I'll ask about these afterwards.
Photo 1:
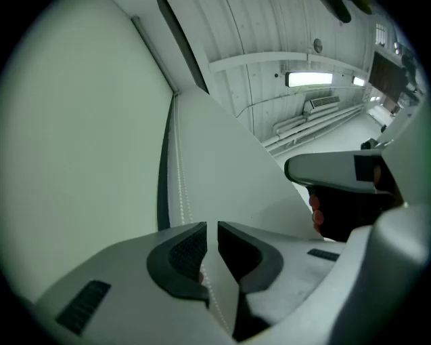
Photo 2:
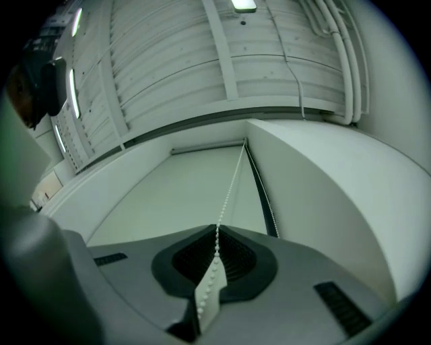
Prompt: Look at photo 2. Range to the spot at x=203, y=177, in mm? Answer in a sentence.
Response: In camera coordinates, the spot at x=203, y=177 has a depth of 548 mm.

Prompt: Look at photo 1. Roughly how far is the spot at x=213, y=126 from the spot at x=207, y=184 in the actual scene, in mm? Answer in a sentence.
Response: From the spot at x=213, y=126 to the spot at x=207, y=184 it is 189 mm.

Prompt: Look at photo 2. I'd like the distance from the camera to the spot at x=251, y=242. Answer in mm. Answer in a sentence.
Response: Relative to the camera, the spot at x=251, y=242 sits at a depth of 69 mm.

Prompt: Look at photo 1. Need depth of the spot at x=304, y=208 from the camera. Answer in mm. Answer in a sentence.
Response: The spot at x=304, y=208 has a depth from the camera of 122 mm.

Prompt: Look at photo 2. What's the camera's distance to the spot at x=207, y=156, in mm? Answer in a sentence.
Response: The distance from the camera to the spot at x=207, y=156 comes out to 803 mm.

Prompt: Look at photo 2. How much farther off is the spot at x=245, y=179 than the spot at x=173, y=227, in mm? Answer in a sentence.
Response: The extra depth of the spot at x=245, y=179 over the spot at x=173, y=227 is 161 mm.

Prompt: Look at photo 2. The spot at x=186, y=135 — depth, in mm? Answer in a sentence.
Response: From the look of it, the spot at x=186, y=135 is 954 mm from the camera.

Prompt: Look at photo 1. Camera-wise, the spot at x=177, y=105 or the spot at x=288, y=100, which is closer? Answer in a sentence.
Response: Looking at the spot at x=177, y=105 and the spot at x=288, y=100, the camera sits closer to the spot at x=177, y=105.

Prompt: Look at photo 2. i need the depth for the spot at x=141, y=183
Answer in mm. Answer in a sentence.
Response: The spot at x=141, y=183 has a depth from the camera of 624 mm.

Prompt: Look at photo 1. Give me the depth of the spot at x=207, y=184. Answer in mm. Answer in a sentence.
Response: Relative to the camera, the spot at x=207, y=184 sits at a depth of 198 mm.

